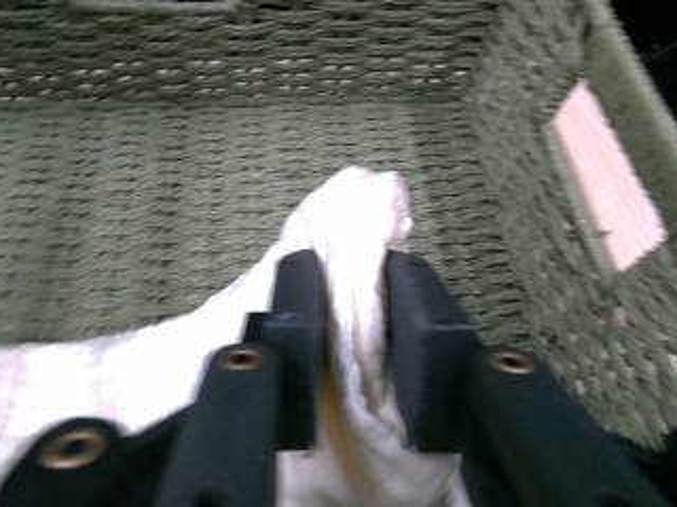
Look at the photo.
How far into the scene is the basket floor at (119,212), counting from the camera?
a. 25 centimeters b. 15 centimeters
-> a. 25 centimeters
The cloth at (354,263) is how far from the camera?
a. 19 centimeters b. 2 centimeters c. 9 centimeters d. 5 centimeters
-> c. 9 centimeters
what depth is the spot at pixel (176,34) at
a. 43 centimeters b. 8 centimeters c. 25 centimeters d. 14 centimeters
-> c. 25 centimeters
Depth of the spot at pixel (565,193) from the viewer?
a. 37 centimeters b. 21 centimeters c. 120 centimeters d. 67 centimeters
-> b. 21 centimeters
Find the depth of the spot at pixel (176,176).
a. 10 centimeters b. 16 centimeters c. 6 centimeters d. 26 centimeters
-> d. 26 centimeters
